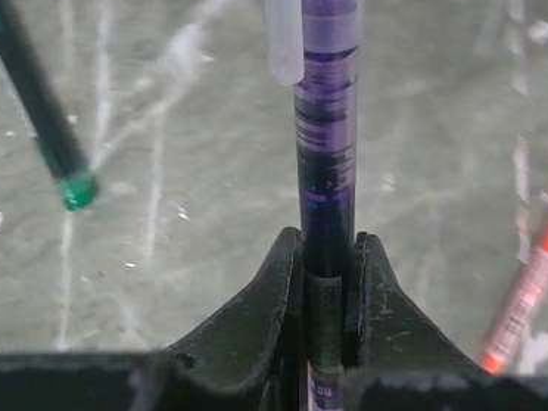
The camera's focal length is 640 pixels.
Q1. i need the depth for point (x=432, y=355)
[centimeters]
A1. 7.7 cm

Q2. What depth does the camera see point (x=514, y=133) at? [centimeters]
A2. 21.7 cm

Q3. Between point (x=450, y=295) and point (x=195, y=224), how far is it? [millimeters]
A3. 100 mm

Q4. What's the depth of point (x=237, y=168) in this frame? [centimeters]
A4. 23.1 cm

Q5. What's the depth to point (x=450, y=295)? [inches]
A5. 9.5 in

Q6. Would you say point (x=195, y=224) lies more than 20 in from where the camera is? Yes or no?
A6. No

